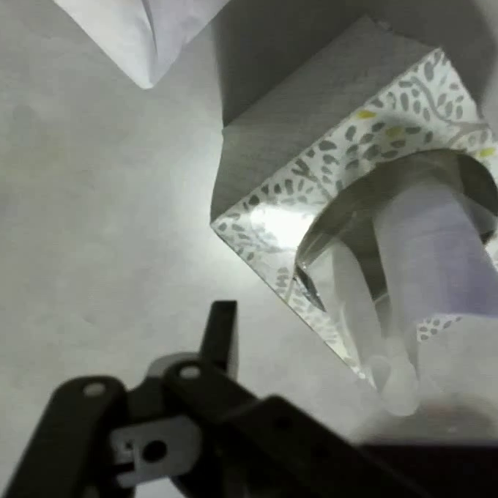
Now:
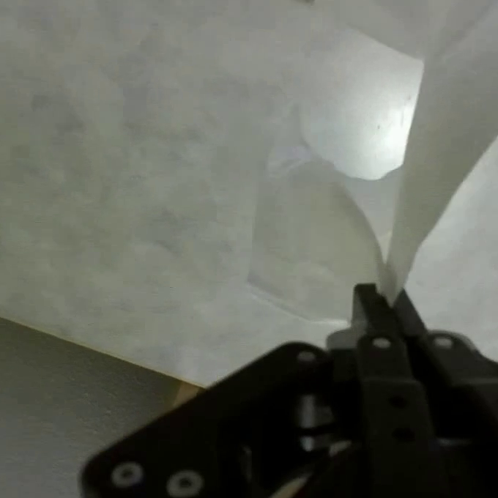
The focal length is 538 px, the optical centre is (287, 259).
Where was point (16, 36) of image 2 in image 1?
out of view
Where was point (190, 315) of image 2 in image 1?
out of view
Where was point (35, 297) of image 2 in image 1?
out of view
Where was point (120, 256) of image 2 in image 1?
out of view
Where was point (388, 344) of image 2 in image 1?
on the gripper
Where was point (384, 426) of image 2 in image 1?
on the gripper
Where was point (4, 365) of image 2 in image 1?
out of view
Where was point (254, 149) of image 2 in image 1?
out of view
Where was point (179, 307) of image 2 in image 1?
out of view
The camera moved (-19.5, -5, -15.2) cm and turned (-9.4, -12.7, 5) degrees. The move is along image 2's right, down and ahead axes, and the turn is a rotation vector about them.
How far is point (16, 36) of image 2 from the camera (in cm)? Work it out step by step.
Match in image 1: out of view, so can't triangulate
Depth: about 44.3 cm
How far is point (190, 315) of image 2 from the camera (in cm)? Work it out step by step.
Match in image 1: out of view, so can't triangulate
Depth: about 64.3 cm
